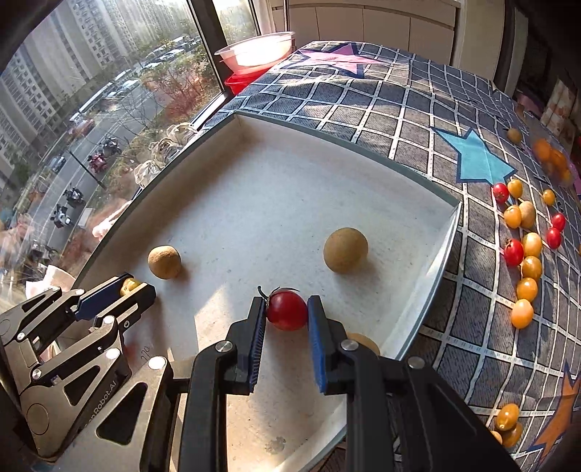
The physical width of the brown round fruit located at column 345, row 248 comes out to 0.027 metres.
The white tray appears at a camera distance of 0.168 metres.
